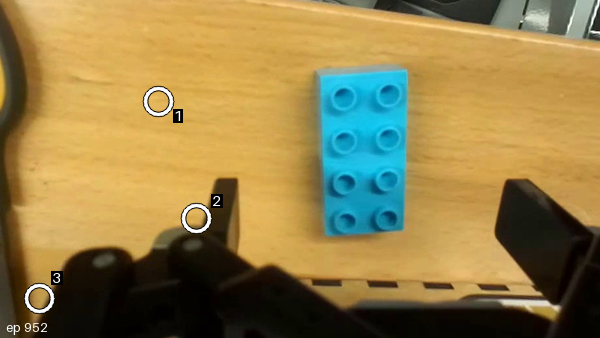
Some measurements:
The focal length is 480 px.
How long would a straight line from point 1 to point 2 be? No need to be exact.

Approximately 6 centimetres

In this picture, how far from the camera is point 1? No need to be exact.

Approximately 22 centimetres

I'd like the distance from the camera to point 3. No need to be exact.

Approximately 25 centimetres

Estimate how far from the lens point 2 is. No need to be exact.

Approximately 24 centimetres

